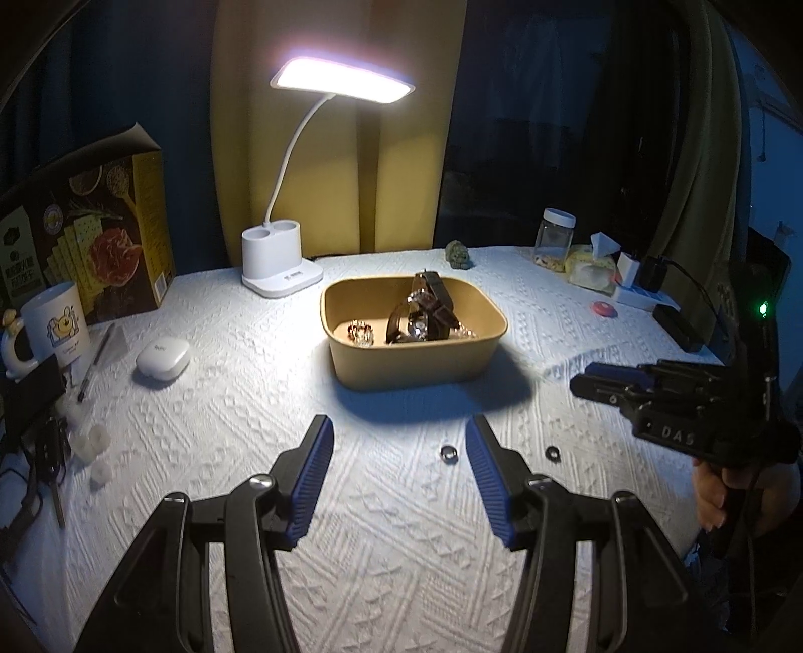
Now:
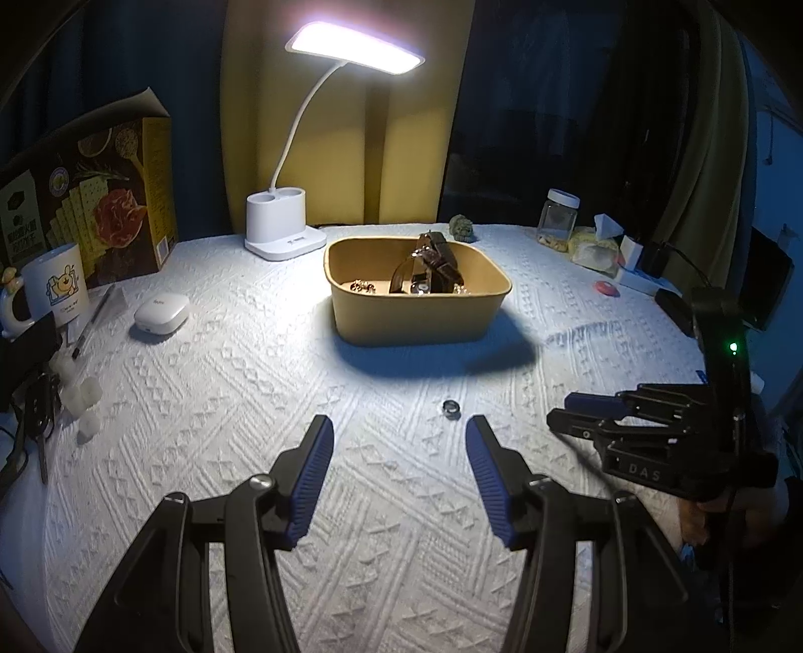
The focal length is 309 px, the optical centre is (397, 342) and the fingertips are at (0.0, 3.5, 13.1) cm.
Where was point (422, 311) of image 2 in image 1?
[419, 357]
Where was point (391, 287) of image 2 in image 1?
[388, 330]
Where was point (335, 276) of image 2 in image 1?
[331, 321]
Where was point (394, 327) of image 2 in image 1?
[392, 373]
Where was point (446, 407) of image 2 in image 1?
[444, 453]
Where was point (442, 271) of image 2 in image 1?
[438, 317]
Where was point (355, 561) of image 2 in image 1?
[361, 601]
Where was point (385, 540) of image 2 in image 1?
[388, 581]
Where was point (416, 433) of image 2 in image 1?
[415, 479]
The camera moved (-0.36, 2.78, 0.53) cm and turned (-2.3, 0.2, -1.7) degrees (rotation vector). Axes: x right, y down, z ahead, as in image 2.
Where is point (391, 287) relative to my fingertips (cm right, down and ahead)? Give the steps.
Match in image 1: (388, 330)
Lens distortion: small
Without the rotation = (388, 330) rotated by (2.3, -0.2, 1.7) degrees = (387, 317)
Shift in y = 317 − 287 = 30 px
Pixels from centre = 317 − 342 = -25 px
Depth = (focal length × move down − pixels from centre × move ahead) ÷ shift = (309 × 2.78 − (-25) × 0.53) ÷ 30 = (859.02 − (-13.25)) ÷ 30 = 872.27 ÷ 30 = 29.1 cm
Right of the camera = (x − centre x) × depth ÷ focal length = (391 − 397) × 29.1 ÷ 309 = -0.6 cm
Down from the camera = (y − centre y) × depth ÷ focal length = (287 − 342) × 29.1 ÷ 309 = -5.2 cm
From the fingertips = (right, down, depth) − fingertips = (-0.6, -5.2, 29.1) − (0.0, 3.5, 13.1) = (-0.6, -8.7, 16.0) cm
Is that point where the fingertips would close? no
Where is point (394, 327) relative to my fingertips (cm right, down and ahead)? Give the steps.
Match in image 1: (392, 373)
Lens distortion: small
Without the rotation = (392, 373) rotated by (2.3, -0.2, 1.7) degrees = (390, 360)
Shift in y = 360 − 327 = 33 px
Pixels from centre = 360 − 342 = 18 px
Depth = (focal length × move down − pixels from centre × move ahead) ÷ shift = (309 × 2.78 − 18 × 0.53) ÷ 33 = (859.02 − 9.54) ÷ 33 = 849.48 ÷ 33 = 25.7 cm
Right of the camera = (x − centre x) × depth ÷ focal length = (394 − 397) × 25.7 ÷ 309 = -0.2 cm
Down from the camera = (y − centre y) × depth ÷ focal length = (327 − 342) × 25.7 ÷ 309 = -1.2 cm
From the fingertips = (right, down, depth) − fingertips = (-0.2, -1.2, 25.7) − (0.0, 3.5, 13.1) = (-0.2, -4.7, 12.6) cm
Is that point where the fingertips would close? no
